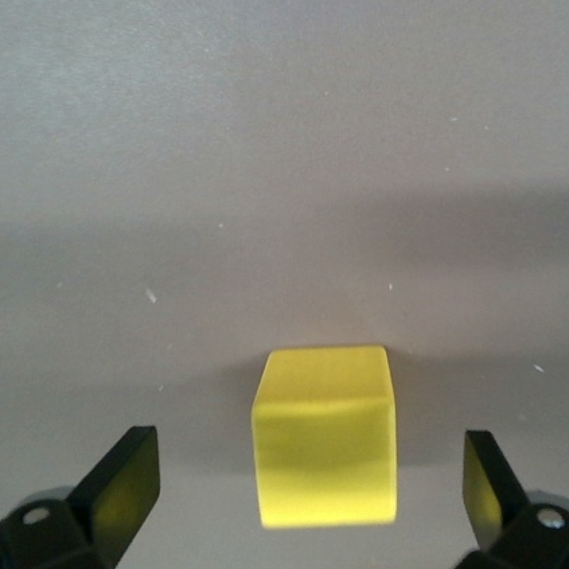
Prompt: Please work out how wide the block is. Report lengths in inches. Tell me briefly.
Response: Something like 1.9 inches.

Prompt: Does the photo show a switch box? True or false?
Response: False

